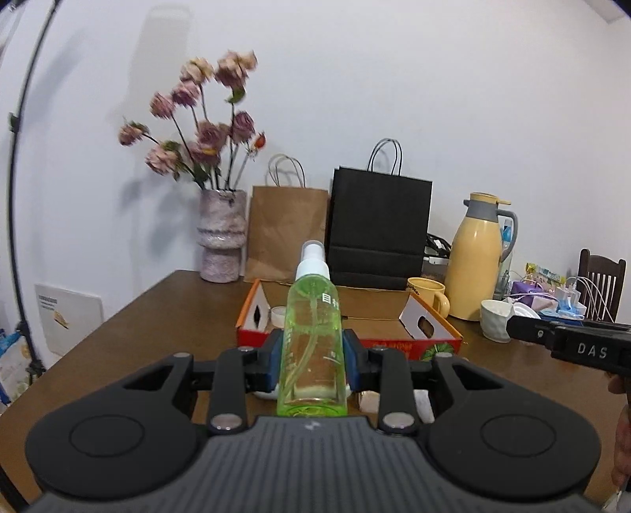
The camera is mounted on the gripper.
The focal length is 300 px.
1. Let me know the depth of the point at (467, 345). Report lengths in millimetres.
approx. 518 millimetres
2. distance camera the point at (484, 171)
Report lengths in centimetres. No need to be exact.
approx. 80 centimetres
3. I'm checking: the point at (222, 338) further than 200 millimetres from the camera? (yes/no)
yes
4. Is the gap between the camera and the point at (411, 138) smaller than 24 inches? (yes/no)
no
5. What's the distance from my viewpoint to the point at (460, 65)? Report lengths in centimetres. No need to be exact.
approx. 72 centimetres
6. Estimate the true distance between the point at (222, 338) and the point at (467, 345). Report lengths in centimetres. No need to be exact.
approx. 47 centimetres
